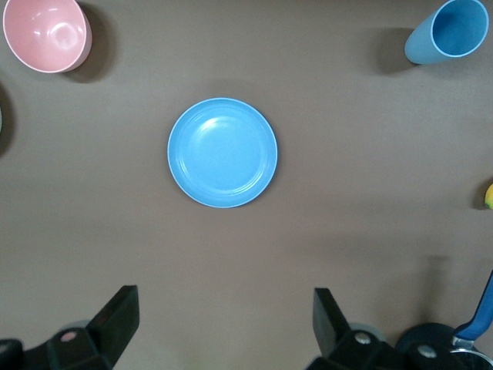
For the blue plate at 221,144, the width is 7.8 inches.
